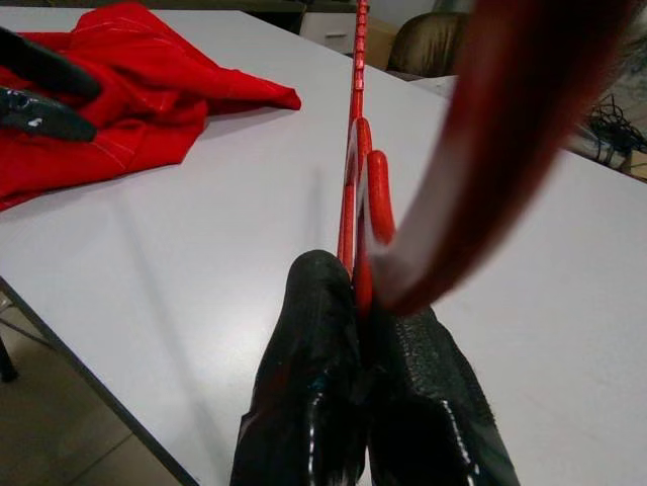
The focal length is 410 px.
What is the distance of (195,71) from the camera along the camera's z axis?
400 mm

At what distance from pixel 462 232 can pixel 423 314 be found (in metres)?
0.02

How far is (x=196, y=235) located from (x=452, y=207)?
26.1 cm

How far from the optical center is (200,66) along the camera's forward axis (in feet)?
1.35

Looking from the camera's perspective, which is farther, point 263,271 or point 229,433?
point 263,271

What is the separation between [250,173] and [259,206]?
0.05 meters

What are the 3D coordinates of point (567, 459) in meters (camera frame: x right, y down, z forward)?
(0.124, 0.111, 0.204)

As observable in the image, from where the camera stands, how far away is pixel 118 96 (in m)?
0.34

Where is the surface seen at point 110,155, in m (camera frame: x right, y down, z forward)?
(-0.170, -0.067, 0.326)

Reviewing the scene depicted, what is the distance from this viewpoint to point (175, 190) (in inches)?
13.29

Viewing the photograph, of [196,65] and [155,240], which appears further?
[196,65]

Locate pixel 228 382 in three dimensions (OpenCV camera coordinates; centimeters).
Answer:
(-4.8, 7.4, 21.0)

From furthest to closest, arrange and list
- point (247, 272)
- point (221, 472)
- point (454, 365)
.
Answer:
1. point (247, 272)
2. point (221, 472)
3. point (454, 365)

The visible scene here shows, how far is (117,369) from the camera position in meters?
0.21

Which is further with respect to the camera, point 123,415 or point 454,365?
point 123,415

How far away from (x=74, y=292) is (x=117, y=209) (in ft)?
0.28

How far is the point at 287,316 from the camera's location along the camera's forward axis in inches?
2.79

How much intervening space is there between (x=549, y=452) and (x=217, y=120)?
41.4 cm

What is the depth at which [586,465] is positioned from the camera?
204 millimetres

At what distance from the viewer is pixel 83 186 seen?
12.63 inches

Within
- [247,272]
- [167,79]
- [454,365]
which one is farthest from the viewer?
[167,79]

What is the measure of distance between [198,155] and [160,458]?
27.5cm

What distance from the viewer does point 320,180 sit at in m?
0.39
